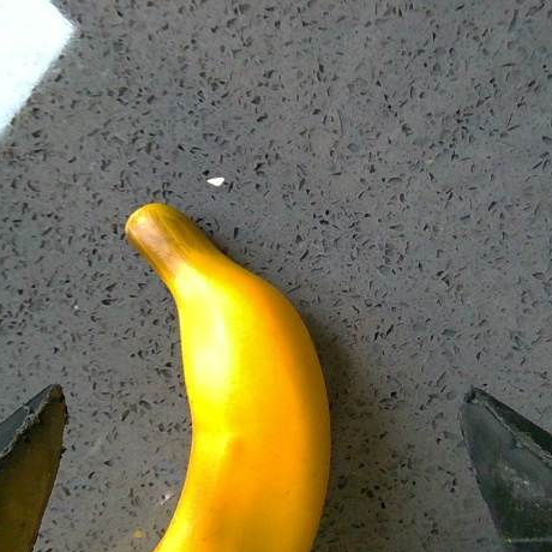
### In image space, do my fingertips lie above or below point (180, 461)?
above

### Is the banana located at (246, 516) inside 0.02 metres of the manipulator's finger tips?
no

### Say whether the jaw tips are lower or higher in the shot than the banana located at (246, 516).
higher

